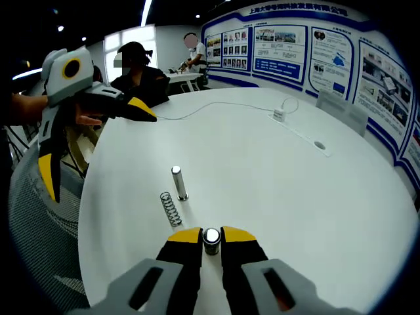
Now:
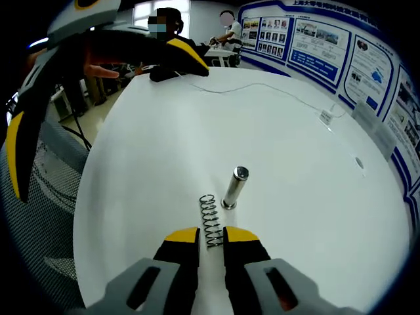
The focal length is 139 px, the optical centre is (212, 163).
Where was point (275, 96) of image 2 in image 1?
[229, 110]
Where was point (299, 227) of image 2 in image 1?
[244, 205]
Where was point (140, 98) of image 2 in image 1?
[118, 134]
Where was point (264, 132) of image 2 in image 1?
[214, 143]
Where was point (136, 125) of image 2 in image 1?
[118, 155]
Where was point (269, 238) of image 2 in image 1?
[217, 215]
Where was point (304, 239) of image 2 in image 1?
[251, 214]
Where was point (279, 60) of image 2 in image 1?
[245, 72]
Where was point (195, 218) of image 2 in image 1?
[162, 208]
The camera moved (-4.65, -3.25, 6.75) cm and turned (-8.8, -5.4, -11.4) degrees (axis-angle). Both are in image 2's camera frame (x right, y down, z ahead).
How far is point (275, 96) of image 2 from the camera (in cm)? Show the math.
Same point in image 1: (229, 110)
Lens distortion: too large to triangulate
Depth by eye ≈ 36.5 cm
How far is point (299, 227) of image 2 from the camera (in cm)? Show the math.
Same point in image 1: (244, 205)
Lens distortion: too large to triangulate
Depth by eye ≈ 12.5 cm
